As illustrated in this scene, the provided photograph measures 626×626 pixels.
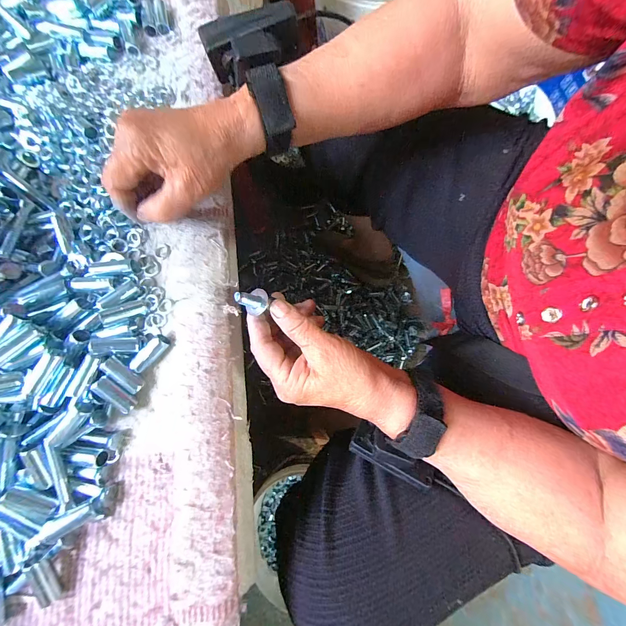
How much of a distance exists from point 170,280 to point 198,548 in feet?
0.67

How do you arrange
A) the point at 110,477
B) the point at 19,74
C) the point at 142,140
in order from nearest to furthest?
the point at 142,140 → the point at 110,477 → the point at 19,74

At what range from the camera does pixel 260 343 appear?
0.726 ft

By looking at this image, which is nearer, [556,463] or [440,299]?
[556,463]

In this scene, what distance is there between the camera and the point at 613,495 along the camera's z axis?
0.651 ft

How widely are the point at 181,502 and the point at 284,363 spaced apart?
0.404 feet

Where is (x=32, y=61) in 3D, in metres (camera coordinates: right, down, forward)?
(-0.279, -0.250, 0.290)

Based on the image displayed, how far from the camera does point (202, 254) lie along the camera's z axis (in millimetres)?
258

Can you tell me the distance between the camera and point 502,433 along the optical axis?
220 mm

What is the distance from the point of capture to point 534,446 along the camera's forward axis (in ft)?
0.71

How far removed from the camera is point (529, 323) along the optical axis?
0.798ft

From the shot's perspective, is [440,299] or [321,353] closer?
[321,353]

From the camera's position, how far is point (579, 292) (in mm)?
213

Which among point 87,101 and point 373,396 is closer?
point 373,396

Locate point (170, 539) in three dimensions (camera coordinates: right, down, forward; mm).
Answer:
(-100, 159, 205)

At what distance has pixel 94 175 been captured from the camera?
27.5cm

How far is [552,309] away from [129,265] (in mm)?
352

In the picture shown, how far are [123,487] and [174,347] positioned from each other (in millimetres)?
112

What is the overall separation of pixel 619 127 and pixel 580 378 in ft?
0.54

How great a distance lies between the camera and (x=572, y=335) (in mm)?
215

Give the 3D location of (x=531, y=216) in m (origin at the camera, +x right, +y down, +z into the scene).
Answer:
(0.175, -0.077, 0.234)

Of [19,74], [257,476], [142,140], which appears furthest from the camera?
[257,476]

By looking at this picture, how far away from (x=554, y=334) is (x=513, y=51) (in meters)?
0.20
